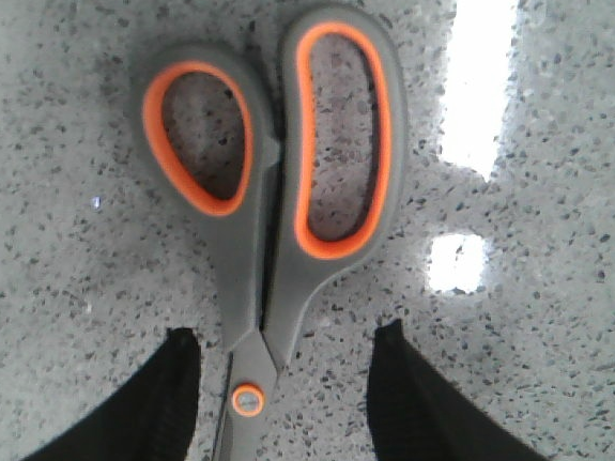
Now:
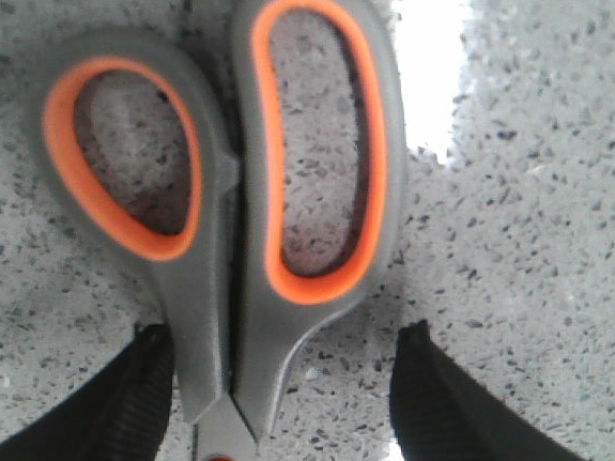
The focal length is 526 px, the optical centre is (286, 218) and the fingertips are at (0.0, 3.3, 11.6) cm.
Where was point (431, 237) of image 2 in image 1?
[427, 217]
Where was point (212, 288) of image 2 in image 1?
[253, 241]
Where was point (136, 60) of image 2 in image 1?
[212, 65]
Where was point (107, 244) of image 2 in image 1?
[177, 203]
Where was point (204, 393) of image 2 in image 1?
[241, 324]
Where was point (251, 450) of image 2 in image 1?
[273, 381]
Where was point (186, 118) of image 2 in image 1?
[244, 109]
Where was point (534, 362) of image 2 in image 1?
[507, 328]
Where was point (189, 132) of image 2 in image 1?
[246, 119]
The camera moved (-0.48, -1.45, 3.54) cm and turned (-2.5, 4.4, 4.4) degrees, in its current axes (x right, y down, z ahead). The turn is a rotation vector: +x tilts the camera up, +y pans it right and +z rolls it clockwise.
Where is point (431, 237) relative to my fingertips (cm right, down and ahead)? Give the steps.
Same point in image 1: (427, 217)
Lens distortion: small
Without the rotation = (427, 217) rotated by (2.5, -4.4, -4.4) degrees = (383, 185)
Shift in y = 185 - 237 = -52 px
Pixels from centre = 185 - 218 = -33 px
Depth = (focal length * move down - pixels from centre * move ahead) / shift = (526 * (-1.45) - (-33) * 3.54) / (-52) = (-762.7 - (-116.82)) / (-52) = -645.88 / (-52) = 12.4 cm
Right of the camera = (x - centre x) * depth / focal length = (431 - 286) * 12.4 / 526 = 3.4 cm
Down from the camera = (y - centre y) * depth / focal length = (237 - 218) * 12.4 / 526 = 0.4 cm
Offset = (right, down, depth) - fingertips = (3.4, 0.4, 12.4) - (0.0, 3.3, 11.6) = (3.4, -2.9, 0.8) cm
Between the fingers? no
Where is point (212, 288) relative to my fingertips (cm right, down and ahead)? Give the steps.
Same point in image 1: (253, 241)
Lens distortion: small
Without the rotation = (253, 241) rotated by (2.5, -4.4, -4.4) degrees = (213, 222)
Shift in y = 222 - 288 = -66 px
Pixels from centre = 222 - 218 = 4 px
Depth = (focal length * move down - pixels from centre * move ahead) / shift = (526 * (-1.45) - 4 * 3.54) / (-66) = (-762.7 - 14.16) / (-66) = -776.86 / (-66) = 11.8 cm
Right of the camera = (x - centre x) * depth / focal length = (212 - 286) * 11.8 / 526 = -1.7 cm
Down from the camera = (y - centre y) * depth / focal length = (288 - 218) * 11.8 / 526 = 1.6 cm
Offset = (right, down, depth) - fingertips = (-1.7, 1.6, 11.8) - (0.0, 3.3, 11.6) = (-1.7, -1.7, 0.2) cm
Between the fingers? maybe
